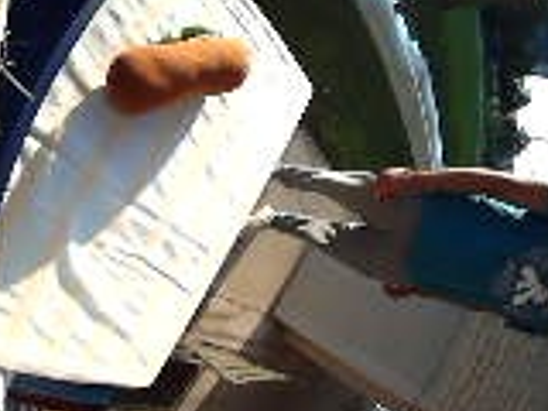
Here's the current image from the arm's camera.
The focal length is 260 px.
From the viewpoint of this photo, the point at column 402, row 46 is 2763 millimeters away.
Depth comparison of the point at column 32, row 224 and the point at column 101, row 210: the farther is the point at column 101, row 210.
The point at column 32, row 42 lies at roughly 175 millimeters from the camera.
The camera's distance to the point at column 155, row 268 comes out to 369 millimeters.
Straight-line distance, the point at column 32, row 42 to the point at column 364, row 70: 2481 millimeters.
